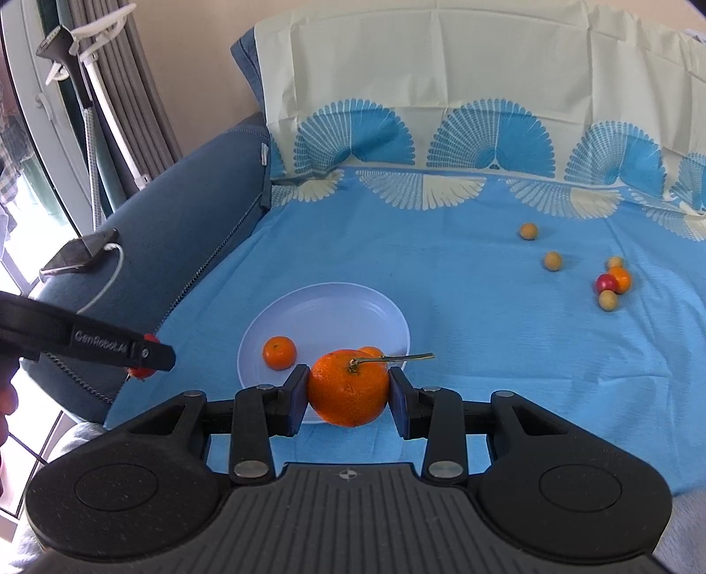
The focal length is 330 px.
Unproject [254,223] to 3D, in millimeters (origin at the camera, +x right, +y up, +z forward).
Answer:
(-192, 147, 641)

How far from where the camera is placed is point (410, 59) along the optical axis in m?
0.510

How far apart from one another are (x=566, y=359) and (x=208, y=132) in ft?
3.598

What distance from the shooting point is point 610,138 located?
1.506 ft

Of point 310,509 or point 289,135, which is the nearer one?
point 310,509

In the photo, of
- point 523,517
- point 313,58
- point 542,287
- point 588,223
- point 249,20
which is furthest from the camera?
point 249,20

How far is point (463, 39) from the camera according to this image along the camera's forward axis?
0.460m

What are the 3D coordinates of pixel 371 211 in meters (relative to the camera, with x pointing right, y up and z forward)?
(0.040, 0.151, 0.575)

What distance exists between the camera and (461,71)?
49.9 centimetres

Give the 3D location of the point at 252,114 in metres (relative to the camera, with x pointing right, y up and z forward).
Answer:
(-0.286, 0.535, 0.838)

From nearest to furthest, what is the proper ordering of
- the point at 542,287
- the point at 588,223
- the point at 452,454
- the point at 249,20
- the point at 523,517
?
the point at 523,517, the point at 452,454, the point at 542,287, the point at 588,223, the point at 249,20

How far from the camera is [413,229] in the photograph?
1.714 ft

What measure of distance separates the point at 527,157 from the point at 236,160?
1.931 feet

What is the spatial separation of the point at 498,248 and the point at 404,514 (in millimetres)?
475

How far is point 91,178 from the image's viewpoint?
604 millimetres

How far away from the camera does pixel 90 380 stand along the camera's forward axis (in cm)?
29.0

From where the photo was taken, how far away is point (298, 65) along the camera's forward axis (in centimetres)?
56.2

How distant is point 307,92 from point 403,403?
67.8cm

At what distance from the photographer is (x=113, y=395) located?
0.312 metres

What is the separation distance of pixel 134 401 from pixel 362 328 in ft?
0.966

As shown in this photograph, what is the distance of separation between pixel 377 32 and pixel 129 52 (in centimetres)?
79.7

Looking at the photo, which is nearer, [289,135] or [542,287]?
[542,287]

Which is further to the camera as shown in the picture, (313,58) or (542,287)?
(313,58)
